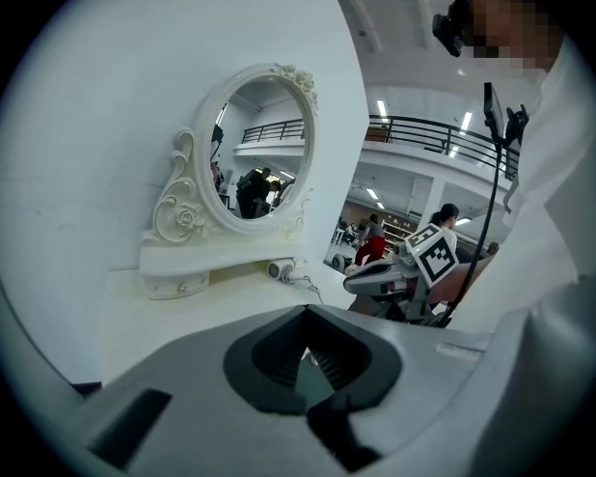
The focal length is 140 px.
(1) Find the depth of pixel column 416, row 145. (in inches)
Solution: Approximately 104.4 inches
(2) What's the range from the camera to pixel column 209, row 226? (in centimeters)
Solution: Approximately 44.8 centimeters
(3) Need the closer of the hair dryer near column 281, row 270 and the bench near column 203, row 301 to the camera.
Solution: The bench
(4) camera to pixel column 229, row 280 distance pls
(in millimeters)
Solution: Approximately 481 millimeters
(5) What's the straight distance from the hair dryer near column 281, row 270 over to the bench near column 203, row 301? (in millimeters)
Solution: Approximately 296 millimeters
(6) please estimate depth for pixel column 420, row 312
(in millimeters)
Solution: Approximately 211 millimeters
